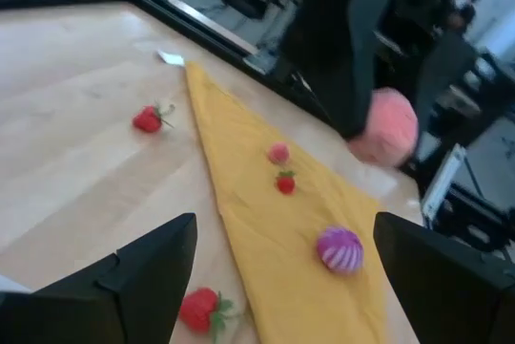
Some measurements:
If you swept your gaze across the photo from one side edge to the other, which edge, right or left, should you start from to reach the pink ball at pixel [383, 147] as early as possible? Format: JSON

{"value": "right"}

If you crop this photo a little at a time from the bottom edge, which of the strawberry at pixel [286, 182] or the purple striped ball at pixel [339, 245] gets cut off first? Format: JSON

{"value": "the purple striped ball"}

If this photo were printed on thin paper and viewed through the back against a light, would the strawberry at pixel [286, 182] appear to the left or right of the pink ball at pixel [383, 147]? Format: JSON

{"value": "right"}

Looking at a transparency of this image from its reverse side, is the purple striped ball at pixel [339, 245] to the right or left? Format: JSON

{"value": "left"}

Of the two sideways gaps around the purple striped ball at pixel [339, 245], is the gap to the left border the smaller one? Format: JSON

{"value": "no"}

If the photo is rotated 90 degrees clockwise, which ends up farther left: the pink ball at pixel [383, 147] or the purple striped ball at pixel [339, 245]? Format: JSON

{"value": "the purple striped ball"}

